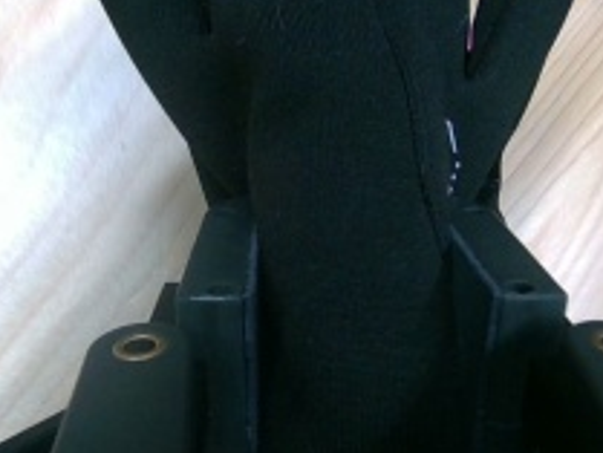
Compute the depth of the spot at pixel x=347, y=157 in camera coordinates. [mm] That's 89 mm.
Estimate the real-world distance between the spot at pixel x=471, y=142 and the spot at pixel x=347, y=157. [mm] ~27 mm
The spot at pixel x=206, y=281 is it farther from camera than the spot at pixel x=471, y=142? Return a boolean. False
